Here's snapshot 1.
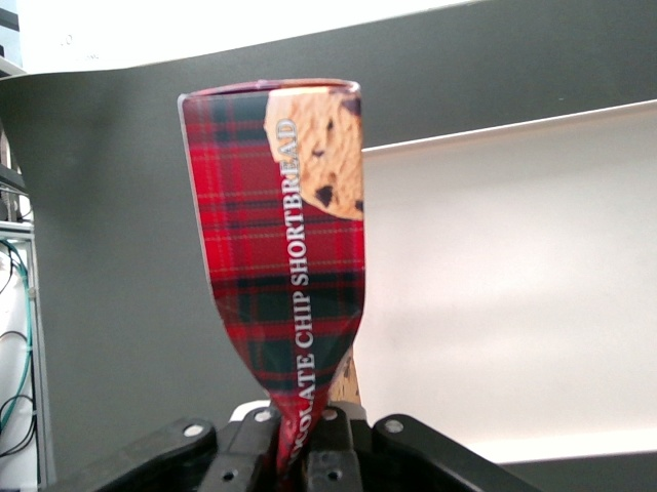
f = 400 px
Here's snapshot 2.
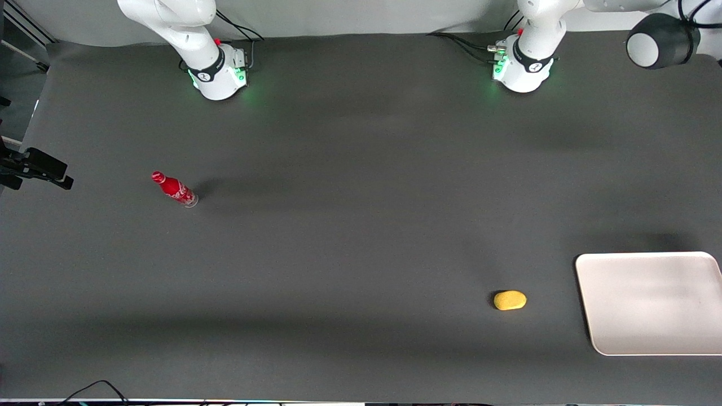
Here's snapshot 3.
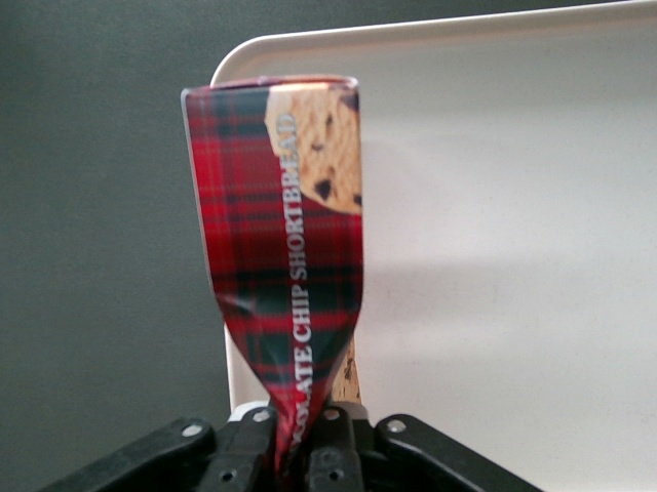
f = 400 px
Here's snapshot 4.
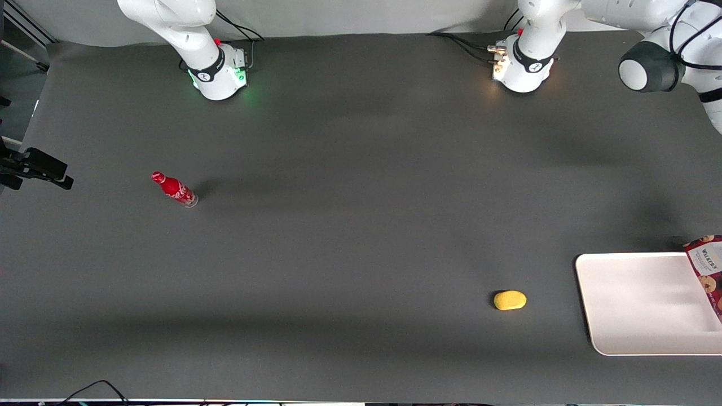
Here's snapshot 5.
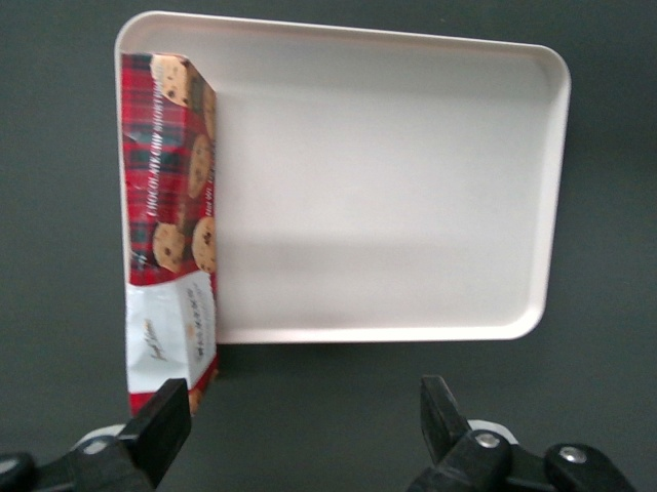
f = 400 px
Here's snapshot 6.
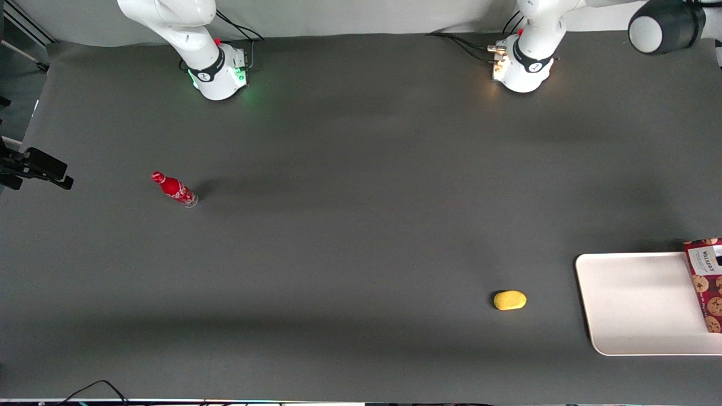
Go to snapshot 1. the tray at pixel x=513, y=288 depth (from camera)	34.4 cm
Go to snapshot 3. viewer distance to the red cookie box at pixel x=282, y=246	10.3 cm
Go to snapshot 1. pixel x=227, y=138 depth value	9.1 cm
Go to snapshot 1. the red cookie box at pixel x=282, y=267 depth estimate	9.9 cm
